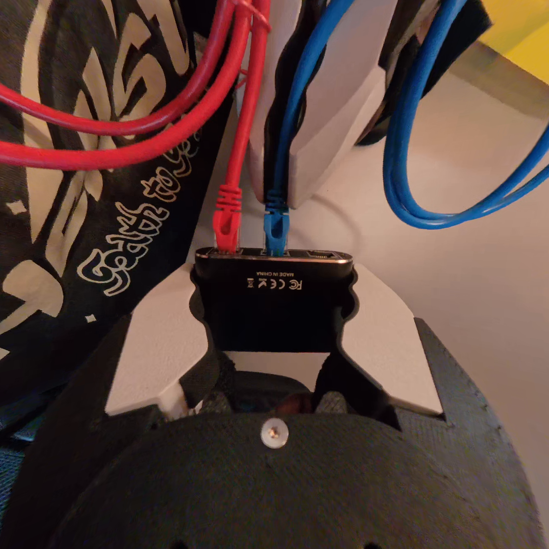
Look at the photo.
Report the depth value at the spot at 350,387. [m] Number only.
0.069
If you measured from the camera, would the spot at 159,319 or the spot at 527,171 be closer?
spot at 159,319
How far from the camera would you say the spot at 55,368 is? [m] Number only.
0.192
